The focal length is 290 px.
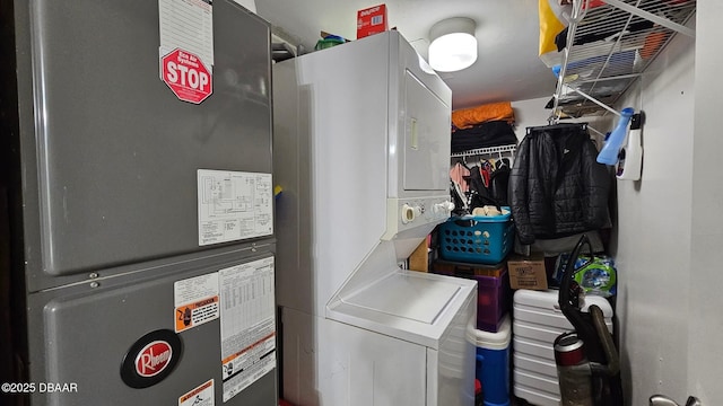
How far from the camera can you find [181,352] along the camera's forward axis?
2.21 feet

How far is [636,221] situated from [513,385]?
4.87ft

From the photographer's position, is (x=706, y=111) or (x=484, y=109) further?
(x=484, y=109)

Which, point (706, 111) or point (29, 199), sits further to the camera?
point (706, 111)

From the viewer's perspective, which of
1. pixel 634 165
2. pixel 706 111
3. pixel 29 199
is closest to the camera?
pixel 29 199

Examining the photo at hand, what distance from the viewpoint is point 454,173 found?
3.40 m

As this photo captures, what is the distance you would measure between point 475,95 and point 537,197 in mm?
1333

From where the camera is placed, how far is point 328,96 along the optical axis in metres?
1.28

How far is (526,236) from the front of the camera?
2236 mm

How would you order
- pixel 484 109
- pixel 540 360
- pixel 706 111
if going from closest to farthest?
pixel 706 111, pixel 540 360, pixel 484 109

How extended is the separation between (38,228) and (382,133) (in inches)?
38.2

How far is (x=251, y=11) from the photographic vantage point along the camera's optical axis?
86 cm

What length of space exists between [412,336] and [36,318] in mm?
996

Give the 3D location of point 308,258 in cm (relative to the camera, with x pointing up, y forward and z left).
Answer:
(-26, 138, 25)

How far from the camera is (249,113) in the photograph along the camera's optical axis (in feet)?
2.71

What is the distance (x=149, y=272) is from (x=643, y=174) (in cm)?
209

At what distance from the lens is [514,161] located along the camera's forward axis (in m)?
2.41

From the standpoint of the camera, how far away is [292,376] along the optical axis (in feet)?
4.77

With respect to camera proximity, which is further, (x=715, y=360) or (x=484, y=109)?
(x=484, y=109)

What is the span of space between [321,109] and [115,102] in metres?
0.82

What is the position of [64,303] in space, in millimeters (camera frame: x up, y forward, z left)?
(-174, 505, 509)

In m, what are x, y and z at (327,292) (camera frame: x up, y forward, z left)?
(-0.41, 1.33, 0.16)

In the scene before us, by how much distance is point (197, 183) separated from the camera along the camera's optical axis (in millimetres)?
696
